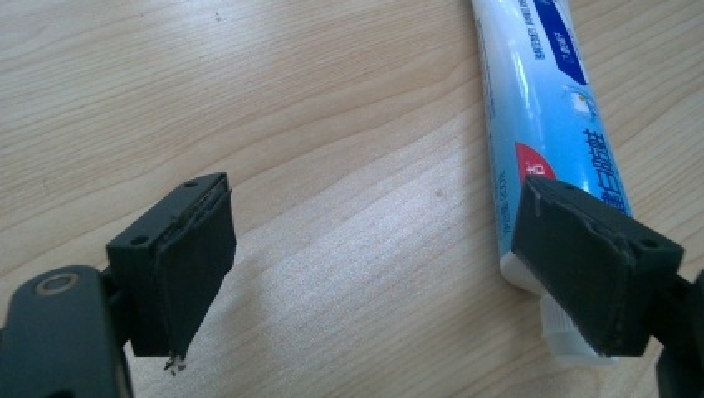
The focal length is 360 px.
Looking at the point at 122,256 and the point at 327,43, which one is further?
the point at 327,43

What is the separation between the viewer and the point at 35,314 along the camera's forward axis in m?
0.06

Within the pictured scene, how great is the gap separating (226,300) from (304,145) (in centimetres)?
6.6

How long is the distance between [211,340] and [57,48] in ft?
0.50

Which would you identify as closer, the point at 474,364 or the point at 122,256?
the point at 122,256

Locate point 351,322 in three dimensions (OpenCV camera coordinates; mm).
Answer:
(0, 40, 117)

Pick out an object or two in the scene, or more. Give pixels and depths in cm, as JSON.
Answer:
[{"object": "toothpaste tube", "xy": [540, 108], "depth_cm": 12.4}]

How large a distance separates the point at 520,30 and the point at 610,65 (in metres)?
0.07

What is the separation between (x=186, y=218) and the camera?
0.250ft

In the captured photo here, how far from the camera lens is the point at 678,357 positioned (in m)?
0.06

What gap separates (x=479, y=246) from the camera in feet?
0.43

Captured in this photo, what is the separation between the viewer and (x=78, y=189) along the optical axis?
0.13 m

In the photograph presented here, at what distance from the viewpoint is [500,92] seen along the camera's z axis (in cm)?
14.0

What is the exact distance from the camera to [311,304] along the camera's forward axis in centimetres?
11.8

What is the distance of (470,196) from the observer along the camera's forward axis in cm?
14.2

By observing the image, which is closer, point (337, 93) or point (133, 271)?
point (133, 271)

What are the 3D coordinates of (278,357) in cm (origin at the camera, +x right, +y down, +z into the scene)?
(-2.3, 4.9, 11.1)

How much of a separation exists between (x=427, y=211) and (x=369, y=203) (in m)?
0.02
